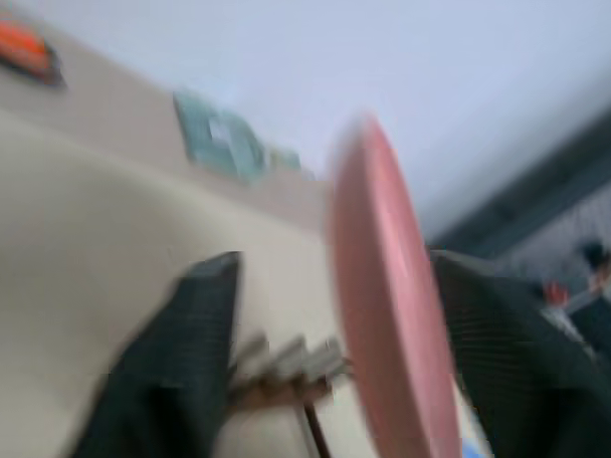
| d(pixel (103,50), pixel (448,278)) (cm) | 54.8 |
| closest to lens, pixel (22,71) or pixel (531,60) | pixel (22,71) |
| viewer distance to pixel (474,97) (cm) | 81.9 |
